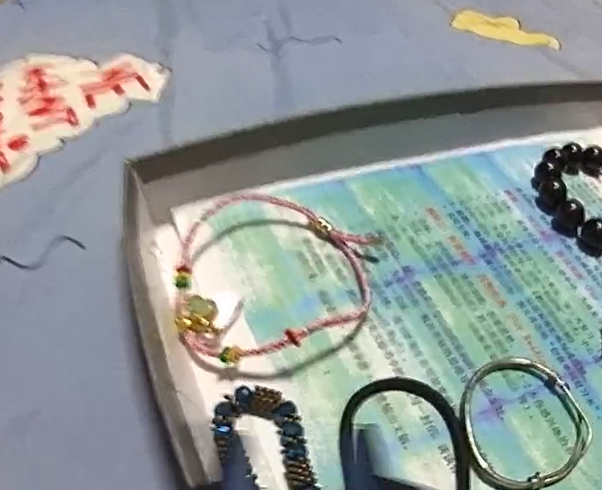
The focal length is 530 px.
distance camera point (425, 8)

Roughly 417 mm from the viewpoint.

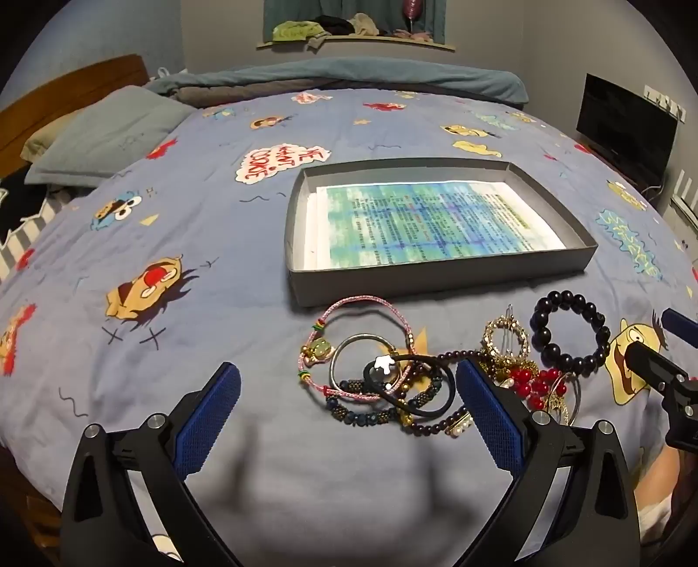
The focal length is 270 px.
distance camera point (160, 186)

Roughly 363 mm from the viewpoint.

